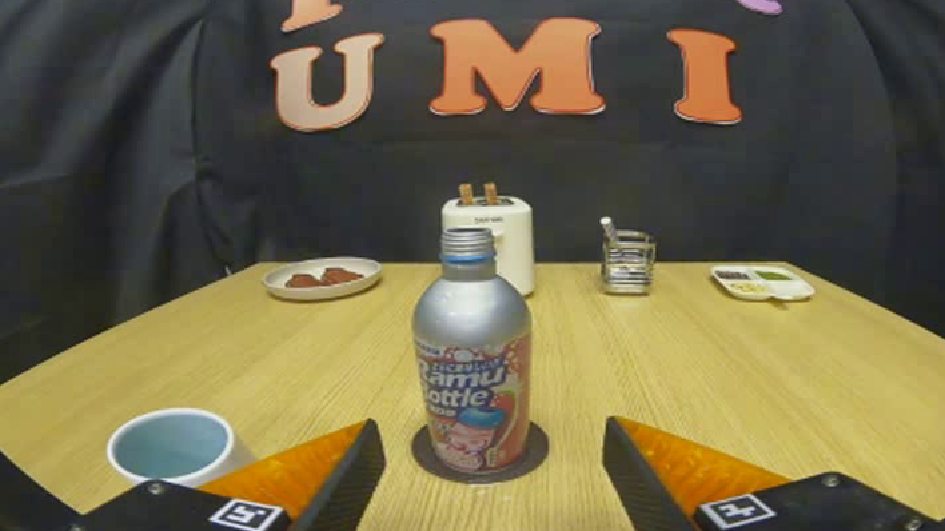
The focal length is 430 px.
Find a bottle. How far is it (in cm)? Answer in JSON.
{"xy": [471, 366], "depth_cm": 23.7}
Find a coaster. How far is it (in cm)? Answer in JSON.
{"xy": [429, 459], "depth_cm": 28.0}
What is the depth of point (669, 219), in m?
0.874
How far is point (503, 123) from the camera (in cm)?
88.7
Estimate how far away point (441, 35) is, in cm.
85.5
